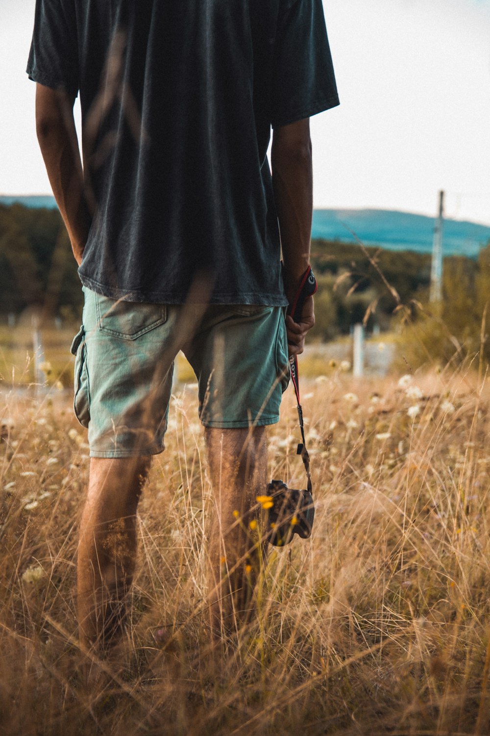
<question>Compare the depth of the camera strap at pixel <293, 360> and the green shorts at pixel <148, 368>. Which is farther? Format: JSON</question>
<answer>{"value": "camera strap"}</answer>
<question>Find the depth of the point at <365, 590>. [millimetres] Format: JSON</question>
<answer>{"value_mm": 1867}</answer>
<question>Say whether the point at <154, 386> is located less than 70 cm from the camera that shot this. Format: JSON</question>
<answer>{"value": false}</answer>
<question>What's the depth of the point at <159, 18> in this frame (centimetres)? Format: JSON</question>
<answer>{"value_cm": 141.2}</answer>
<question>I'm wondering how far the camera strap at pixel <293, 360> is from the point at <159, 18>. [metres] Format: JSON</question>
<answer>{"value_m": 0.726}</answer>
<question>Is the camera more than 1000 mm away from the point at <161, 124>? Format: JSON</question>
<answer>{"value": true}</answer>
